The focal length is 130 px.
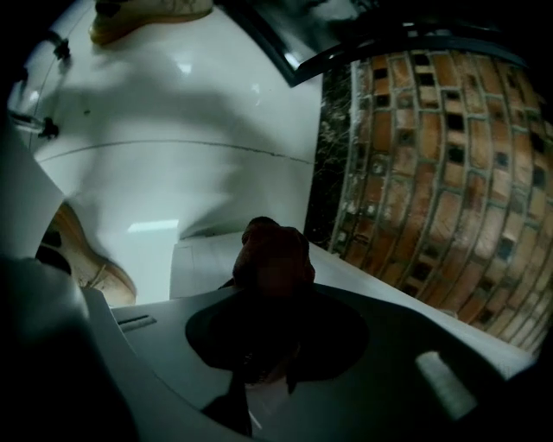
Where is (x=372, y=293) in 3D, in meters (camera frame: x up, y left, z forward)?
(-0.111, -0.136, 0.147)

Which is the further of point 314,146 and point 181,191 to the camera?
point 314,146

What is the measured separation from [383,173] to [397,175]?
0.114 ft

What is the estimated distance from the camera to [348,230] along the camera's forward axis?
0.357 metres

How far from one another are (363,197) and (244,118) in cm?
35.3

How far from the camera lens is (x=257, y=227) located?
11.2 centimetres

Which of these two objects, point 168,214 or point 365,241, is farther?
point 365,241

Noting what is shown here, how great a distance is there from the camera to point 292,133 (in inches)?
12.93

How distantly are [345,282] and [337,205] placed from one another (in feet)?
0.811

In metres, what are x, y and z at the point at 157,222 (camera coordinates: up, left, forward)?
(-0.011, 0.245, 0.210)

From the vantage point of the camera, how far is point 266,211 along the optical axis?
359 mm

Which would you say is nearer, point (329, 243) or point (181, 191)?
point (181, 191)

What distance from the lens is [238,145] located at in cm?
26.2

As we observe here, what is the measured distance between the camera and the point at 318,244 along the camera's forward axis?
43.2 cm

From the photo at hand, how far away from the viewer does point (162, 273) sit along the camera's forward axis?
9.31 inches

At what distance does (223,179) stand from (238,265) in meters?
0.221

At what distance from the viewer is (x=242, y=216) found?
321mm

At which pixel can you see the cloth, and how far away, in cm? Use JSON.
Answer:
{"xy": [275, 253], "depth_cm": 10.0}
